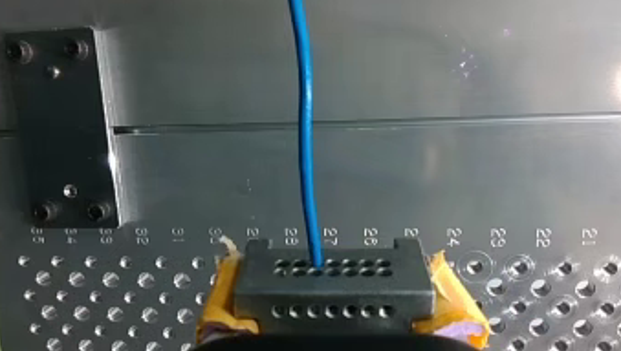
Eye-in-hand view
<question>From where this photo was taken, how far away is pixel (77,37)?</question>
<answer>27.1cm</answer>
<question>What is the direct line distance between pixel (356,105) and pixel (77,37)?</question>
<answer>13.7cm</answer>
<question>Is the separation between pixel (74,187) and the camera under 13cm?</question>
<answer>no</answer>
